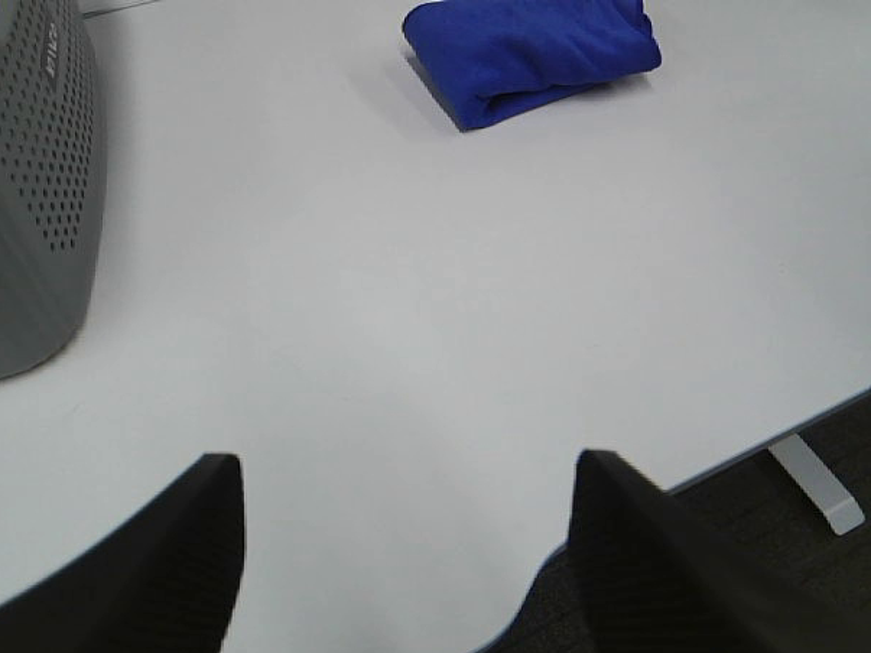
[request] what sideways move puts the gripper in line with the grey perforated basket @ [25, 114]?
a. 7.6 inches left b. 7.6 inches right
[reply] a. 7.6 inches left
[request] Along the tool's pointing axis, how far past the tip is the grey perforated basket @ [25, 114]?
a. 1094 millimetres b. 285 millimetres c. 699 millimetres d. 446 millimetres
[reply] b. 285 millimetres
